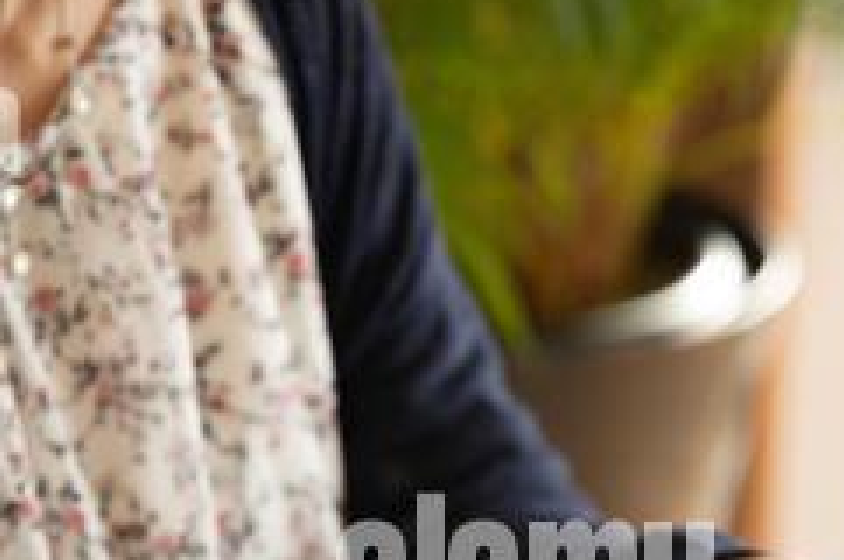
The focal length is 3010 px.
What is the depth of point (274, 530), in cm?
113.5
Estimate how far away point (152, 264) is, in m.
1.073
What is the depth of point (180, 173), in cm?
108.8
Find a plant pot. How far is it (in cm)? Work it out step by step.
Location: (670, 372)
Edges: (600, 505), (744, 225)
Apparent size = √((744 − 600)² + (505 − 225)²) = 315 px
Physical size ≈ 17.3 cm
Distance from the camera = focal length × physical size / apparent size = 3010 × 17.3 / 315 = 165.3 cm
